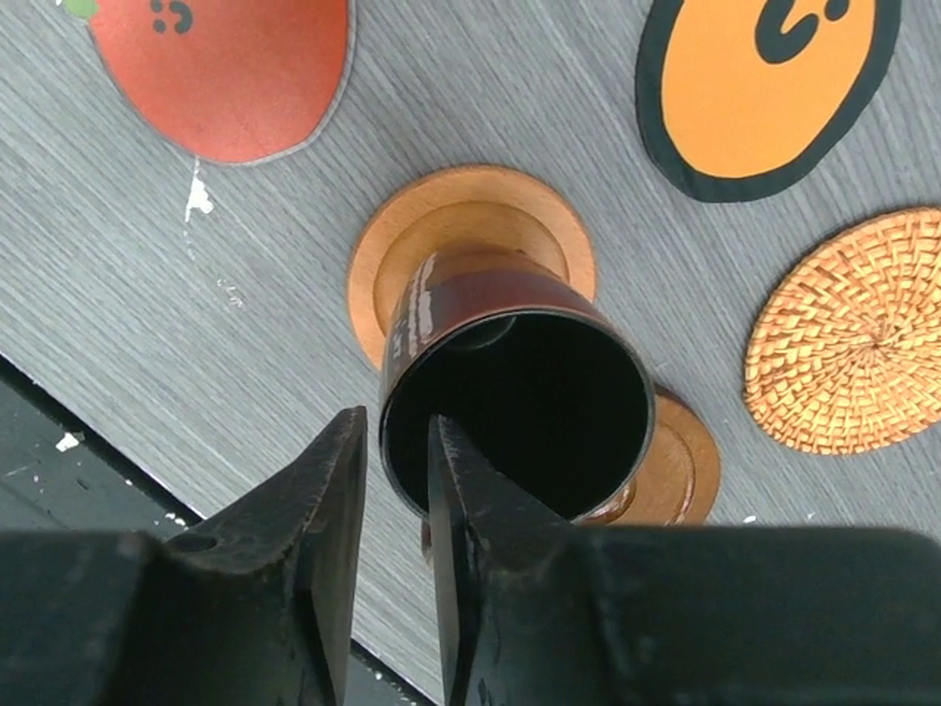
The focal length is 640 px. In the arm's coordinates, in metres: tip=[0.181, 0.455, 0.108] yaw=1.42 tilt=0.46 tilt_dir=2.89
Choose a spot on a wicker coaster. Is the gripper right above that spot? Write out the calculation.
Wicker coaster: at (888, 319)
Spot straight below the gripper: (392, 427)
Error right in the image ≈ 0.196 m
Error up in the image ≈ -0.010 m, after correcting for the viewing angle (in raw pixels, the point is above the landing spot)
Image right, in the arm's axes = (cos(yaw), sin(yaw)) = (cos(1.42), sin(1.42)) = (0.150, 0.989)
Image up, in the arm's axes = (-sin(yaw), cos(yaw)) = (-0.989, 0.150)
Move = error right · image right + error up · image up = 0.196 · (0.150, 0.989) + (-0.010) · (-0.989, 0.150) = (0.039, 0.192) m
Target = tip + move = (0.181, 0.455) + (0.039, 0.192) = (0.220, 0.647) m
Distance to move = √(0.039² + 0.192²) = 0.196 m
Lined up (within 0.02 m)? 0.196 ≥ 0.02, so no
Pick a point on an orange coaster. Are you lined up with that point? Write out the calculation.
Orange coaster: at (472, 205)
Spot straight below the gripper: (392, 427)
Error right in the image ≈ 0.030 m
Error up in the image ≈ 0.036 m
Image right, in the arm's axes = (cos(yaw), sin(yaw)) = (cos(1.42), sin(1.42)) = (0.150, 0.989)
Image up, in the arm's axes = (-sin(yaw), cos(yaw)) = (-0.989, 0.150)
Move = error right · image right + error up · image up = 0.030 · (0.150, 0.989) + 0.036 · (-0.989, 0.150) = (-0.031, 0.035) m
Target = tip + move = (0.181, 0.455) + (-0.031, 0.035) = (0.150, 0.490) m
Distance to move = √((-0.031)² + 0.035²) = 0.047 m
Lined up (within 0.02 m)? 0.047 ≥ 0.02, so no
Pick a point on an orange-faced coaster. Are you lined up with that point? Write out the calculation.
Orange-faced coaster: at (230, 66)
Spot straight below the gripper: (392, 427)
Error right in the image ≈ -0.046 m
Error up in the image ≈ 0.078 m
Image right, in the arm's axes = (cos(yaw), sin(yaw)) = (cos(1.42), sin(1.42)) = (0.150, 0.989)
Image up, in the arm's axes = (-sin(yaw), cos(yaw)) = (-0.989, 0.150)
Move = error right · image right + error up · image up = -0.046 · (0.150, 0.989) + 0.078 · (-0.989, 0.150) = (-0.084, -0.034) m
Target = tip + move = (0.181, 0.455) + (-0.084, -0.034) = (0.097, 0.421) m
Distance to move = √((-0.084)² + (-0.034)²) = 0.091 m
Lined up (within 0.02 m)? 0.091 ≥ 0.02, so no
